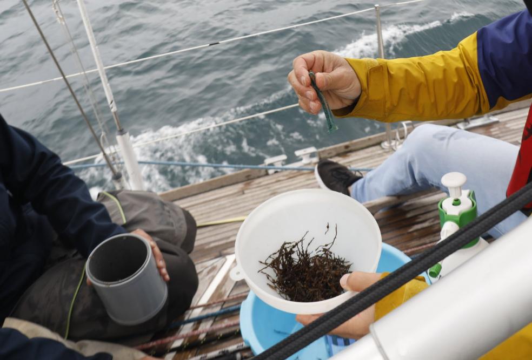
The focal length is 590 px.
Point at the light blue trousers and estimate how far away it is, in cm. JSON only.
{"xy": [440, 161], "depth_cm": 168.8}
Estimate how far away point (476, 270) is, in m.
0.787
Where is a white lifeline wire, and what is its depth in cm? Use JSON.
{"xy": [191, 131], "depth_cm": 267.2}
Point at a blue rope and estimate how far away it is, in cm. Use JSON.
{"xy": [221, 165], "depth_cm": 247.2}
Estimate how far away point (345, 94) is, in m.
1.487
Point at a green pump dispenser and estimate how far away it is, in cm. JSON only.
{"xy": [456, 210], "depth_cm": 124.2}
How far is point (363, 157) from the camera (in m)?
2.571
